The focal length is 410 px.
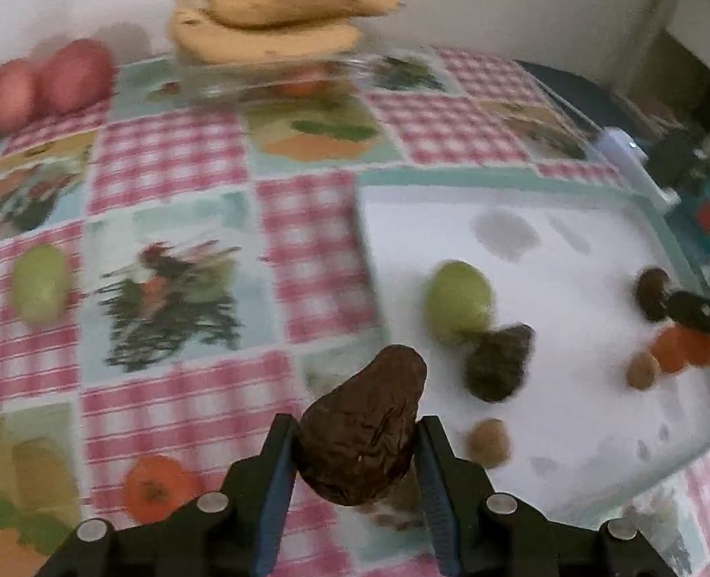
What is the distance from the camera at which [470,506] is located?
72 millimetres

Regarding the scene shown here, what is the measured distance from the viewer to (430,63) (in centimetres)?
44.2

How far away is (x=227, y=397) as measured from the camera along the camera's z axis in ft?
0.668

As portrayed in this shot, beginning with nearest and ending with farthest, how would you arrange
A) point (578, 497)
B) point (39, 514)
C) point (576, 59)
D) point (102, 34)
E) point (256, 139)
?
point (39, 514)
point (578, 497)
point (256, 139)
point (102, 34)
point (576, 59)

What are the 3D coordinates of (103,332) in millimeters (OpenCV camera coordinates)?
(-150, 24, 210)

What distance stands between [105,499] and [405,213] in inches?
10.25

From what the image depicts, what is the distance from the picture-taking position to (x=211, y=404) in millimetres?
200

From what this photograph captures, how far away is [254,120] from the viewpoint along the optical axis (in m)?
0.324

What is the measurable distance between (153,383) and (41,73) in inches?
13.75

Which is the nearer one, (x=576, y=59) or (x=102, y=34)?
(x=102, y=34)

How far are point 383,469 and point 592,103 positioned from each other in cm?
62.7

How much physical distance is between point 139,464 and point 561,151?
43.9 cm

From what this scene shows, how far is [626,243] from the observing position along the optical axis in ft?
1.055

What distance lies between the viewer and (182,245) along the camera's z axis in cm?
24.9

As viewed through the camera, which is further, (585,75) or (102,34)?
(585,75)

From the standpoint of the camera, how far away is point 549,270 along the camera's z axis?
283mm

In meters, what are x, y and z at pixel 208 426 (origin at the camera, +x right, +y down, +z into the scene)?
(-0.076, 0.070, 0.194)

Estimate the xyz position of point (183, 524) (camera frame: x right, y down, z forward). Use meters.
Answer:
(-0.032, 0.044, 0.063)

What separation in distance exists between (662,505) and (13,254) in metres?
0.503

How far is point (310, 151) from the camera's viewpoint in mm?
306

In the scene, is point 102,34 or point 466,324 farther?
point 102,34

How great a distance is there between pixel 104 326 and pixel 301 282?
0.125 meters

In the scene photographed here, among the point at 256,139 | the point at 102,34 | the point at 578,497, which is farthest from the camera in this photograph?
the point at 102,34
